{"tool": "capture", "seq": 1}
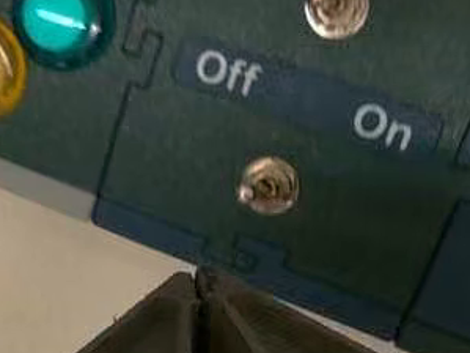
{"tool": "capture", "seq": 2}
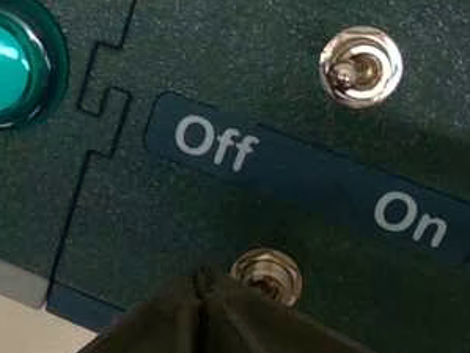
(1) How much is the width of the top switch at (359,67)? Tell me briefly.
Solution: 1.7 centimeters wide.
